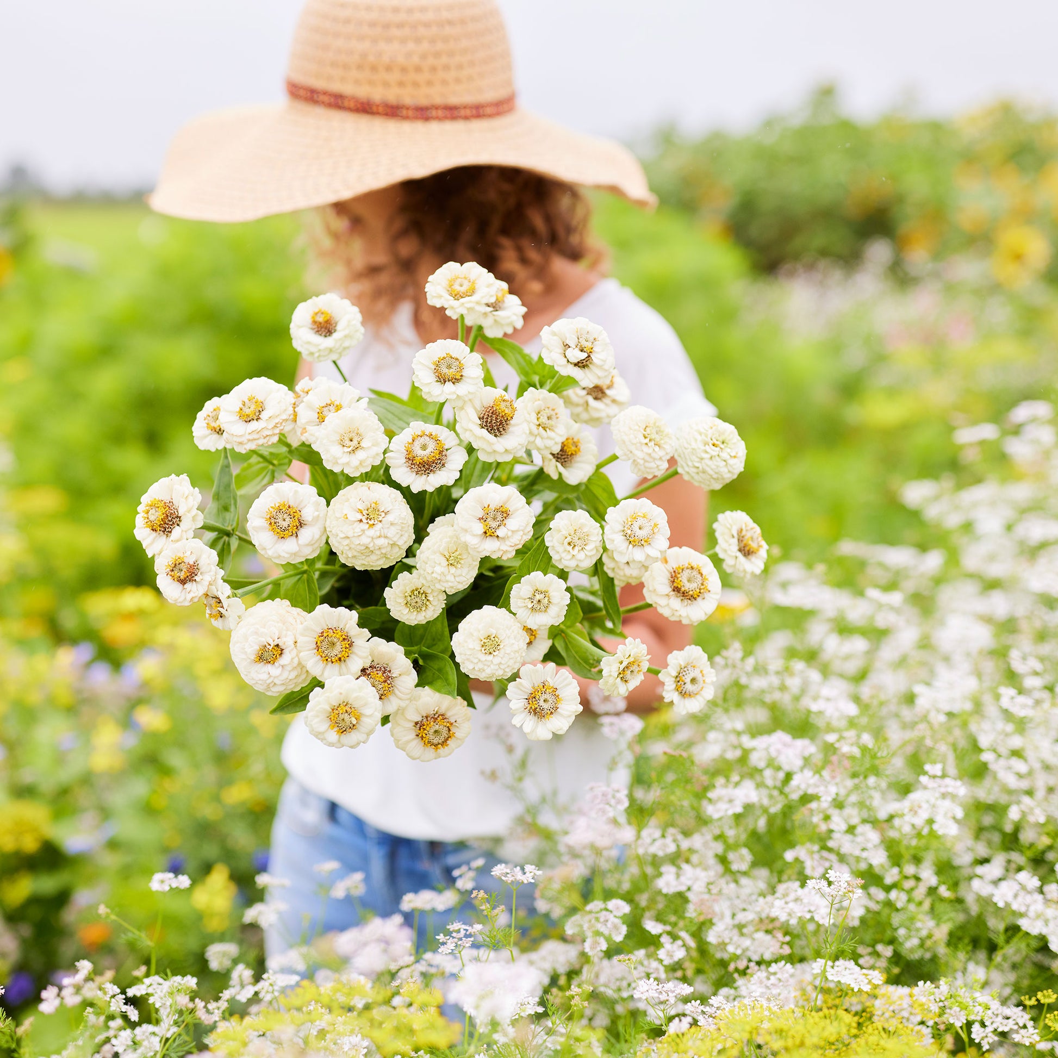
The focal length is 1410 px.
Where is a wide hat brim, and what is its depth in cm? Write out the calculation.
Position in the image: (363, 159)
Edge pixels: (164, 167), (626, 150)
Size in pixels = √((626 − 164)² + (167 − 150)²) = 462 px
Physical size ≈ 41.1 cm
Distance = focal length × physical size ÷ size in pixels = 1410 × 41.1 ÷ 462 = 125.4 cm
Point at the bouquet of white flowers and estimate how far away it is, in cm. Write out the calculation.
Position in the image: (445, 529)
Edge pixels: (139, 537), (749, 521)
Size in pixels = √((749 − 139)² + (537 − 521)²) = 610 px
Physical size ≈ 38.4 cm
Distance = focal length × physical size ÷ size in pixels = 1410 × 38.4 ÷ 610 = 88.8 cm
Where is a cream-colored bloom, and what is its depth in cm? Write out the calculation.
Position in the image: (369, 526)
Edge pixels: (337, 494), (403, 556)
Size in pixels = √((403 − 337)² + (556 − 494)²) = 91 px
Physical size ≈ 5.5 cm
Distance = focal length × physical size ÷ size in pixels = 1410 × 5.5 ÷ 91 = 85.2 cm
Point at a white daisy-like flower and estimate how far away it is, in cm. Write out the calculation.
Position in the image: (270, 647)
Edge pixels: (268, 599), (273, 693)
Size in pixels = √((273 − 268)² + (693 − 599)²) = 94 px
Physical size ≈ 5.7 cm
Distance = focal length × physical size ÷ size in pixels = 1410 × 5.7 ÷ 94 = 85.5 cm
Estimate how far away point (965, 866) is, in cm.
116.1
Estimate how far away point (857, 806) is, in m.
1.117
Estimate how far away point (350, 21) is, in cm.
121.7
